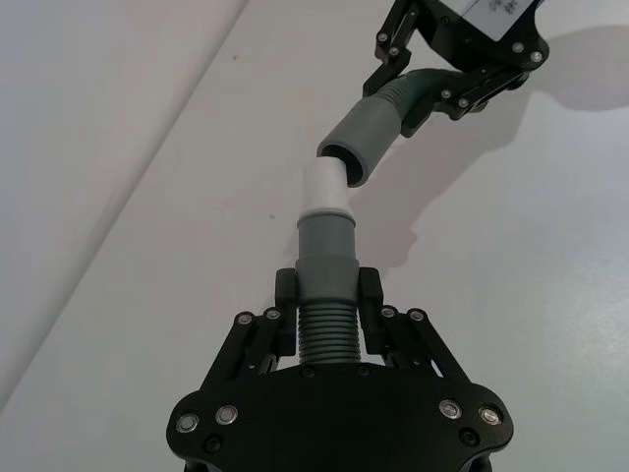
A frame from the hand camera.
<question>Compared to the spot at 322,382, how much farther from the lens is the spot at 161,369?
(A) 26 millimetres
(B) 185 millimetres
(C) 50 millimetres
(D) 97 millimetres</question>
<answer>B</answer>
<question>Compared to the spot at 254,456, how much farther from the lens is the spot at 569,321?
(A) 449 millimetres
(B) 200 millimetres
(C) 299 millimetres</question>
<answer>B</answer>
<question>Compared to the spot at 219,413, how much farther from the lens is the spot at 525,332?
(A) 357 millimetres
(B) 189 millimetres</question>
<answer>B</answer>
